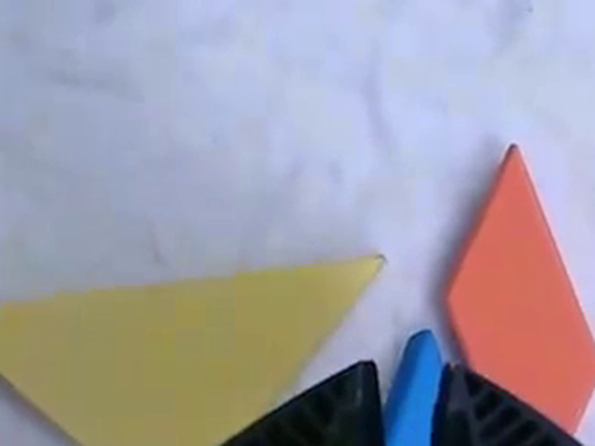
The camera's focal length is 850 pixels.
If I'm looking through this camera, how far away is the point at (535, 0), in inches? Answer: Approx. 7.1 in
Is the point at (509, 202) out past 20 in from the camera? (Y/N) Answer: N
depth from camera for the point at (134, 335)
I need it in inches. Answer: Approx. 7.4 in
Calculate the distance from the point at (134, 335) to the point at (535, 0). I need it in inches. Answer: Approx. 4.4 in
distance camera the point at (560, 117)
I need it in inches. Answer: Approx. 7.0 in
In this picture, how far from the camera is the point at (147, 388), in inches? Answer: Approx. 7.3 in
How far away does the point at (528, 61) sit from the point where this was shot, in inches? Answer: Approx. 7.1 in
